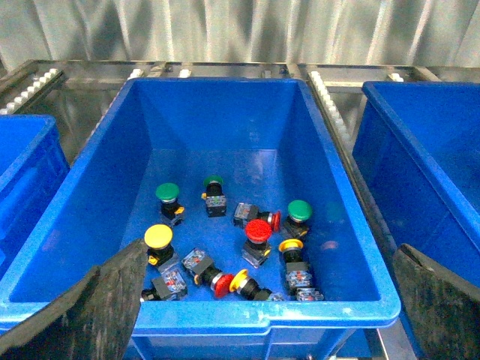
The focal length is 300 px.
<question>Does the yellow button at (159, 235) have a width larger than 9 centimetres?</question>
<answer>No</answer>
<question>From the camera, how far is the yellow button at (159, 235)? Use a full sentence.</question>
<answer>The scene depth at the yellow button at (159, 235) is 42.5 centimetres.</answer>
